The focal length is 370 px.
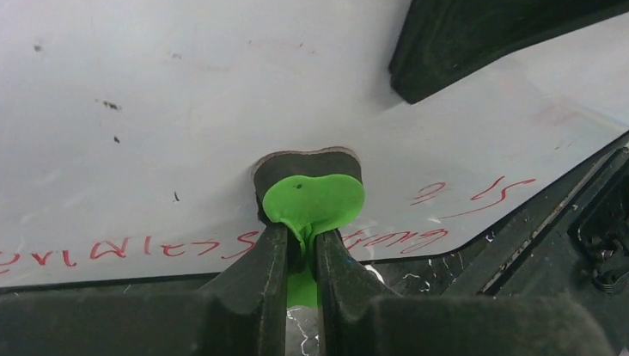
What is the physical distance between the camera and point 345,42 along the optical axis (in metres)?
0.09

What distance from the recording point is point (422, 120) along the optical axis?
0.411ft

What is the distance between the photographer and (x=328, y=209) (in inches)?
4.84

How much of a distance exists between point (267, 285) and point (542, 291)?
0.992 feet

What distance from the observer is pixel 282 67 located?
0.311 ft

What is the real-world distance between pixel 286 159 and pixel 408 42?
0.05 m

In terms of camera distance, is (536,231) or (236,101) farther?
(536,231)

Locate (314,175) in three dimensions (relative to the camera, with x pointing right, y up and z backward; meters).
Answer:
(0.000, 0.001, -0.115)

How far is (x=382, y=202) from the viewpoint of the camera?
0.560 feet

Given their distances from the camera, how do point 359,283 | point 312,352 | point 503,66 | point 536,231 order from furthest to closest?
point 536,231 → point 312,352 → point 503,66 → point 359,283

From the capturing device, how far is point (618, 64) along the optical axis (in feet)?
0.41

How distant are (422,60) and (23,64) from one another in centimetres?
9.3

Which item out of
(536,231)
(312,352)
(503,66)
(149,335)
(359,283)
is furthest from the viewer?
(536,231)

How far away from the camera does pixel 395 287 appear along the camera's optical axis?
0.25 m

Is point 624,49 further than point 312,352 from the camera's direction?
No

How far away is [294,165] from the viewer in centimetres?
11.8

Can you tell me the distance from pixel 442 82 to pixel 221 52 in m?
0.06

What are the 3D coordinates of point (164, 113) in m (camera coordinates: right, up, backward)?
(-0.040, 0.017, -0.099)

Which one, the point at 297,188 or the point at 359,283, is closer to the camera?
the point at 359,283

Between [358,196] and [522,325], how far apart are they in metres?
0.09

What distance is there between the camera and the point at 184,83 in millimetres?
93

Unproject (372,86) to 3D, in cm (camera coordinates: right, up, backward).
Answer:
(1.7, 2.6, -10.7)

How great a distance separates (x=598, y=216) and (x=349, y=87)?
340 millimetres
